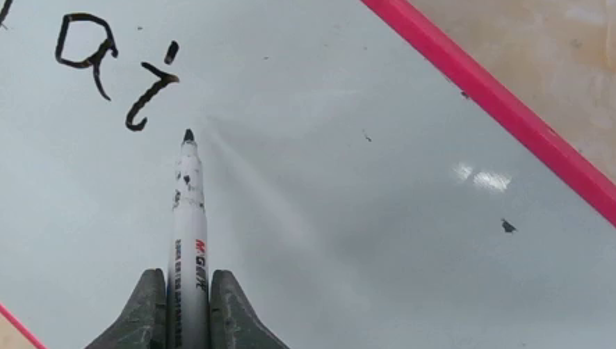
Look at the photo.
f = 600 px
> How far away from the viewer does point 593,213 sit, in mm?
approximately 157 mm
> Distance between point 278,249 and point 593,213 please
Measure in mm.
approximately 94 mm
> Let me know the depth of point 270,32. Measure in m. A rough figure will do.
approximately 0.17 m
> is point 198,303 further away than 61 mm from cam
yes
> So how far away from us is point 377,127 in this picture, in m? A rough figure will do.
approximately 0.17 m
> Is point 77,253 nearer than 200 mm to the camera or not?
no
